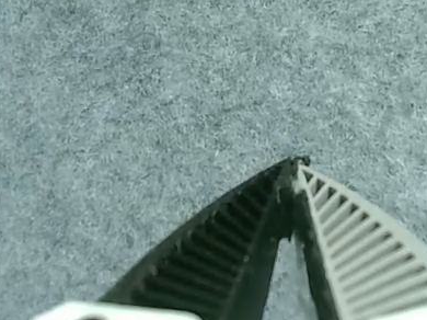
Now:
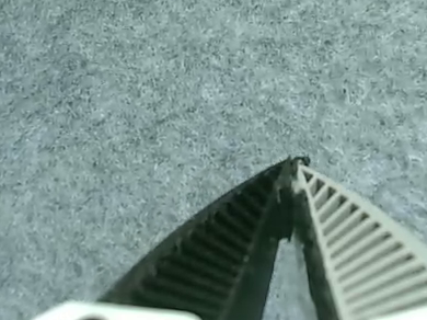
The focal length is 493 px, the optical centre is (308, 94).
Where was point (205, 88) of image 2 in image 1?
[274, 84]
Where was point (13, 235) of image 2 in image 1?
[71, 199]
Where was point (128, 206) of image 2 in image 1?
[186, 187]
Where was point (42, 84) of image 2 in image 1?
[115, 59]
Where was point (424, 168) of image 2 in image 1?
out of view
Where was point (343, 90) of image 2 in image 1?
[410, 104]
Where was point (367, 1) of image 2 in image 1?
out of view
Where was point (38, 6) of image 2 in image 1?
out of view
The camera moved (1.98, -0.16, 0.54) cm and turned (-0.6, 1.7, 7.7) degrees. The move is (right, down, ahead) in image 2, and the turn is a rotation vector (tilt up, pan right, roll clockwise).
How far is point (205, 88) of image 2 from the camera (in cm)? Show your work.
In image 1: (274, 84)
Lens distortion: small
Corrected for the turn = (274, 84) rotated by (0.6, -1.7, -7.7) degrees = (258, 84)
Parallax in x = 258 - 205 = 53 px
Pixels from centre = 258 - 308 = -50 px
Depth = (focal length * move right - pixels from centre * move ahead) / parallax = (493 * 1.98 - (-50) * 0.54) / 53 = (976.14 - (-27)) / 53 = 1003.14 / 53 = 18.9 cm
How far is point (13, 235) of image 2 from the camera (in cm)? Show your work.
In image 1: (71, 199)
Lens distortion: small
Corrected for the turn = (71, 199) rotated by (0.6, -1.7, -7.7) degrees = (70, 227)
Parallax in x = 70 - 13 = 57 px
Pixels from centre = 70 - 308 = -238 px
Depth = (focal length * move right - pixels from centre * move ahead) / parallax = (493 * 1.98 - (-238) * 0.54) / 57 = (976.14 - (-128.52)) / 57 = 1104.66 / 57 = 19.4 cm
